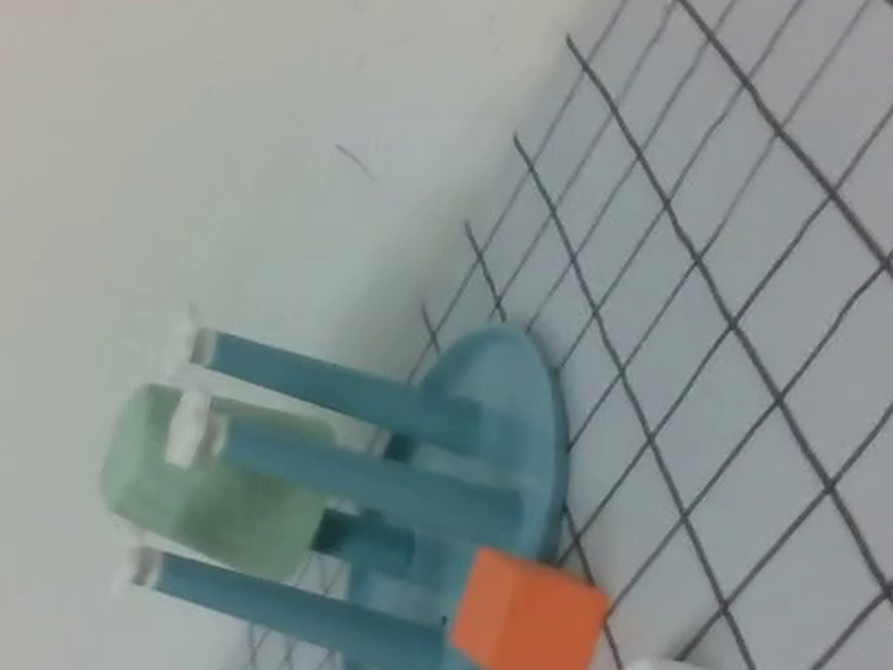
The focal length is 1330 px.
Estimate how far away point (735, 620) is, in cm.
34.7
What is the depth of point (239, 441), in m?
0.429
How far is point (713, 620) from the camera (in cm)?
35.5
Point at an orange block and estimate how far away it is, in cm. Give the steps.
Position in the image: (530, 624)
Opposite edges: (462, 602), (595, 642)
Apparent size = sqrt((595 - 462)^2 + (642 - 602)^2) = 139 px
Real size: about 4.1 cm
Depth = focal length * real size / apparent size = 1330 * 4.1 / 139 = 39.2 cm
